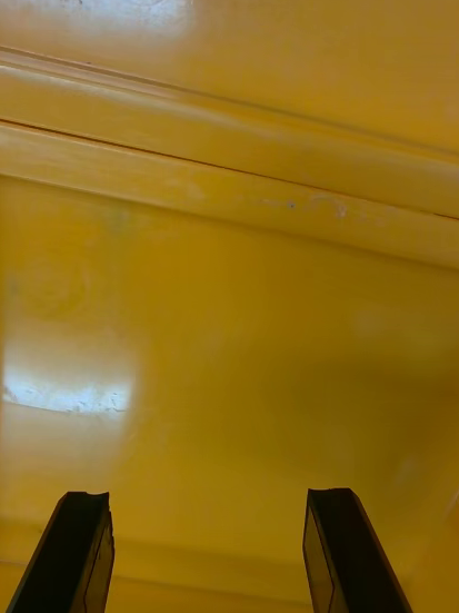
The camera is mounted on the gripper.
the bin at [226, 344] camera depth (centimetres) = 22.4
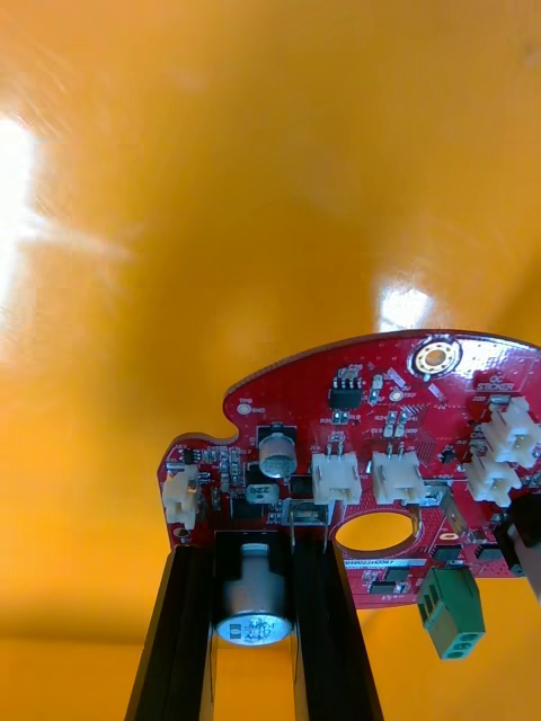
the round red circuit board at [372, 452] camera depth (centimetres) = 9.0
